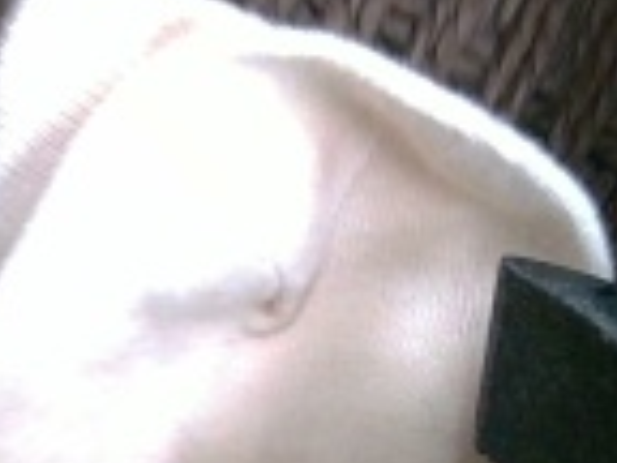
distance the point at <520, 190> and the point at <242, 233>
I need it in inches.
That's roughly 1.3 in.
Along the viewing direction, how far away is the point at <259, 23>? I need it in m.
That's 0.127 m.
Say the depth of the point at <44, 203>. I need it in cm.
The camera is 10.7 cm from the point at <44, 203>.
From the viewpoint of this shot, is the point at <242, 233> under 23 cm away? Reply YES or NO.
YES.
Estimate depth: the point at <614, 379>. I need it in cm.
Close to 8.7 cm.
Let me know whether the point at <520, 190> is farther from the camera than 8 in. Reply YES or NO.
NO.
